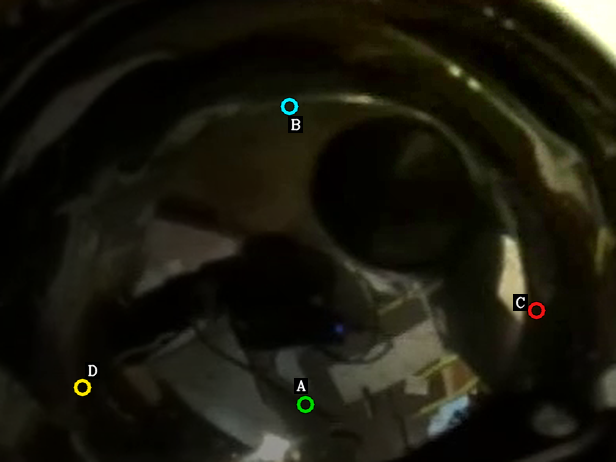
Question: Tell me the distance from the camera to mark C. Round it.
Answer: It's 20 cm away.

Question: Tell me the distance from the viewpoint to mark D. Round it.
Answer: Approximately 21 cm.

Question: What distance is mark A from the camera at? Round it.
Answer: I'd estimate 21 cm.

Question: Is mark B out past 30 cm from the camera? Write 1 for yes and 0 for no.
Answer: 0

